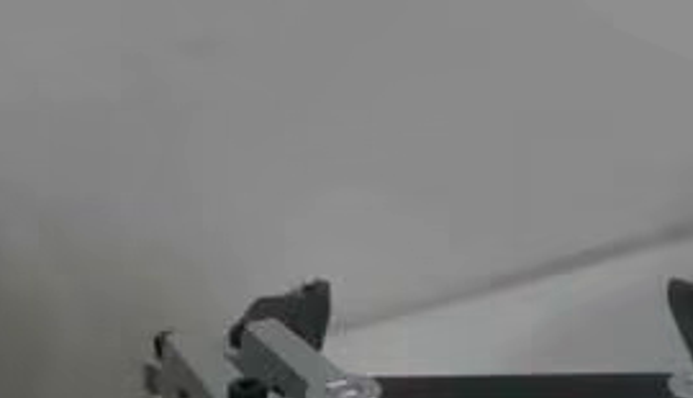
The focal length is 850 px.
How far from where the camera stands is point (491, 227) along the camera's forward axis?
2.096 feet

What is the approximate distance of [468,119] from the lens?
0.61 m

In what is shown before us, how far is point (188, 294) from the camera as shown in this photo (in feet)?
2.29

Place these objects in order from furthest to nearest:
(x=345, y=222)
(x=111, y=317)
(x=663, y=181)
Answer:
(x=111, y=317)
(x=345, y=222)
(x=663, y=181)

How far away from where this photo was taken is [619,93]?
0.59 m

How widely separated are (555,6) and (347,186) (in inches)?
8.03

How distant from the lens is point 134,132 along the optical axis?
654 mm

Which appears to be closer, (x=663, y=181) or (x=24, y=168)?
(x=663, y=181)

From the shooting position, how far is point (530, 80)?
59.3 cm

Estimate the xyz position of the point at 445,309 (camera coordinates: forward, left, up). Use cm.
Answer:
(64.8, -7.6, -8.2)

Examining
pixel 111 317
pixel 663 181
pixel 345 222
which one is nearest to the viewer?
pixel 663 181

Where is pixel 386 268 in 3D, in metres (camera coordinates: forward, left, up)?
(0.664, -0.032, -0.052)

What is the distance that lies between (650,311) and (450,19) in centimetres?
24.0

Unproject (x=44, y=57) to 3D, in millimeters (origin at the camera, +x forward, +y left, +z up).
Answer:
(642, 219, 105)

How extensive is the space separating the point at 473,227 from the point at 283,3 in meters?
0.22

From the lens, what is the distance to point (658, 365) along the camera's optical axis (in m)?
0.49

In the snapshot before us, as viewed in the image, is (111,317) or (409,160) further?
(111,317)

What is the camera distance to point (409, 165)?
631 mm

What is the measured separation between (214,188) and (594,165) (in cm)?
28.7

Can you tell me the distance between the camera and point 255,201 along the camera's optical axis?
66.0 centimetres

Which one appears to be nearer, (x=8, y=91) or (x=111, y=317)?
(x=8, y=91)

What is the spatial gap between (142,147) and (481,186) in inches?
10.07

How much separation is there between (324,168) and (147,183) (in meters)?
0.14
